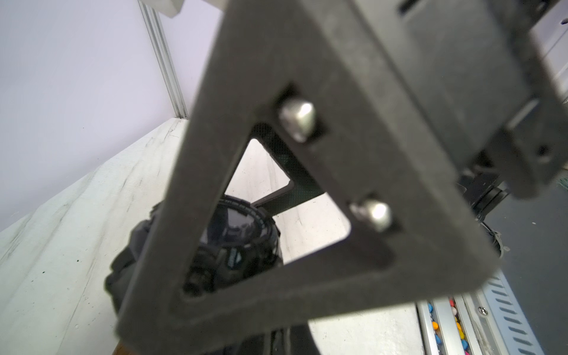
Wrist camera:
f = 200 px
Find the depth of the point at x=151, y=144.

0.584 m

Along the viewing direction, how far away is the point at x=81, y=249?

0.342 m

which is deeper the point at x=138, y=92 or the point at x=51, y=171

the point at x=138, y=92

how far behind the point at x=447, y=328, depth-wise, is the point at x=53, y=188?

0.184 m

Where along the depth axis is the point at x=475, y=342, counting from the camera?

0.252 m

